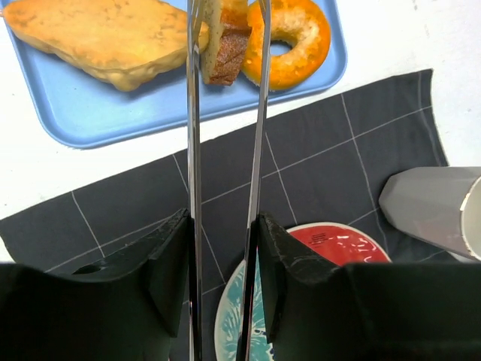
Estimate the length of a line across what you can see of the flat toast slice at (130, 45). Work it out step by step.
True size: about 12.8 cm
Opposite edges: (30, 45), (186, 45)
Size in the image = 186 - 30 = 156 px
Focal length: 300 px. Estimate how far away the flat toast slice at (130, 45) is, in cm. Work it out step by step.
Depth = focal length * true size / size in the image = 300 * 12.8 / 156 = 24.6 cm
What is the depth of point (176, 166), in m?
0.29
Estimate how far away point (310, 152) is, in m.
0.32
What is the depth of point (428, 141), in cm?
35.1
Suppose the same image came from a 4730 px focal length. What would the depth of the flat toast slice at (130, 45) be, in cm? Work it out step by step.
Depth = focal length * true size / size in the image = 4730 * 12.8 / 156 = 388.1 cm
